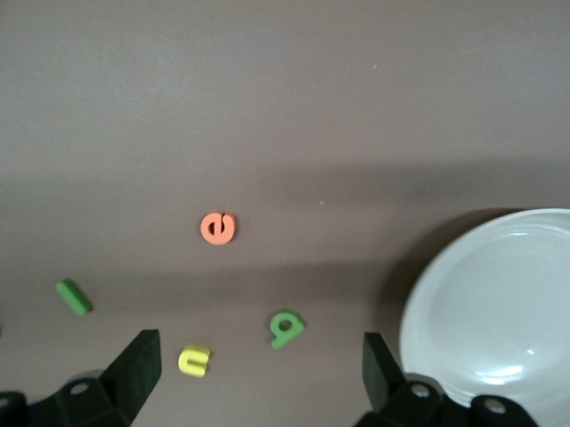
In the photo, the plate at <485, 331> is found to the right of the gripper.
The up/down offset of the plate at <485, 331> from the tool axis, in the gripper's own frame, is 2.0 in down.
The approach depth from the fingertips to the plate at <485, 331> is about 4.5 in.
